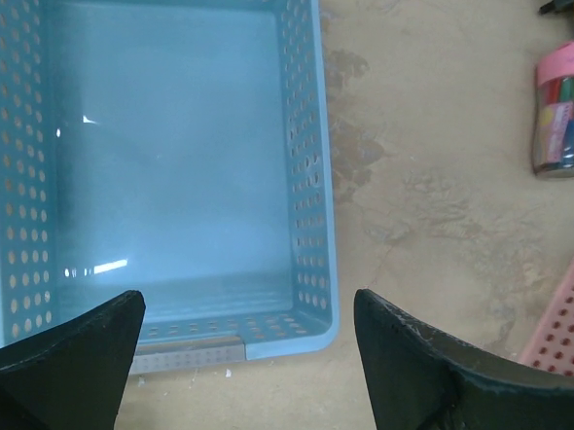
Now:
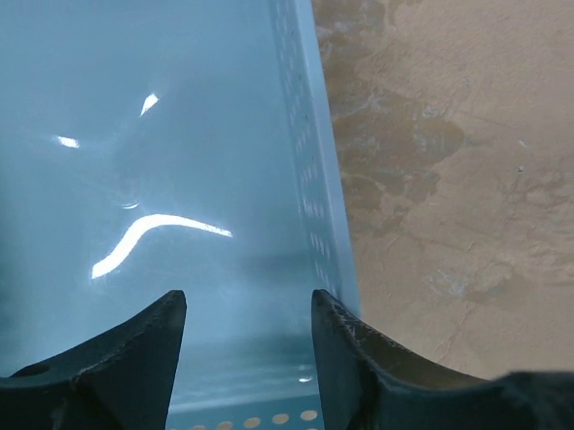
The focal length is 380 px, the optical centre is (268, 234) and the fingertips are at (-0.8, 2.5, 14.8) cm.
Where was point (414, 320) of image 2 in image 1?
[359, 256]
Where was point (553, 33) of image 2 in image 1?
[424, 103]
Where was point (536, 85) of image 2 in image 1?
[418, 127]
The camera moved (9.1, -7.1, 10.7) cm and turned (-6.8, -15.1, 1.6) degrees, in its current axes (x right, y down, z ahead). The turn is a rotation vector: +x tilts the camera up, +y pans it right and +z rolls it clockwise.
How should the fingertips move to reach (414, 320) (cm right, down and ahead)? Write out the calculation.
In image 1: (359, 256)
Lens distortion: small
Without the rotation = (359, 256) rotated by (6.8, 15.1, -1.6) degrees = (475, 206)
Parallax in y = 206 − 320 = -114 px
Pixels from centre = 206 − 234 = -28 px
Depth = (focal length × move down − pixels from centre × move ahead) / parallax = (380 × (-7.1) − (-28) × 10.7) / (-114) = (-2698 − (-299.6)) / (-114) = -2398.4 / (-114) = 21.0 cm
Right of the camera = (x − centre x) × depth / focal length = (414 − 268) × 21.0 / 380 = 8.1 cm
Down from the camera = (y − centre y) × depth / focal length = (320 − 234) × 21.0 / 380 = 4.8 cm
From the fingertips = (right, down, depth) − fingertips = (8.1, 4.8, 21.0) − (-0.8, 2.5, 14.8) = (8.9, 2.3, 6.2) cm
Between the fingers? no
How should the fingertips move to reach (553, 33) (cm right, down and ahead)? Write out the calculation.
In image 1: (424, 103)
Lens distortion: small
Without the rotation = (424, 103) rotated by (6.8, 15.1, -1.6) degrees = (567, 15)
Parallax in y = 15 − 33 = -18 px
Pixels from centre = 15 − 234 = -219 px
Depth = (focal length × move down − pixels from centre × move ahead) / parallax = (380 × (-7.1) − (-219) × 10.7) / (-18) = (-2698 − (-2343.3)) / (-18) = -354.7 / (-18) = 19.7 cm
Right of the camera ≈ 15.0 cm
Down from the camera ≈ -10.5 cm
From the fingertips = (right, down, depth) − fingertips = (15.0, -10.5, 19.7) − (-0.8, 2.5, 14.8) = (15.8, -13.0, 4.9) cm
Between the fingers? no
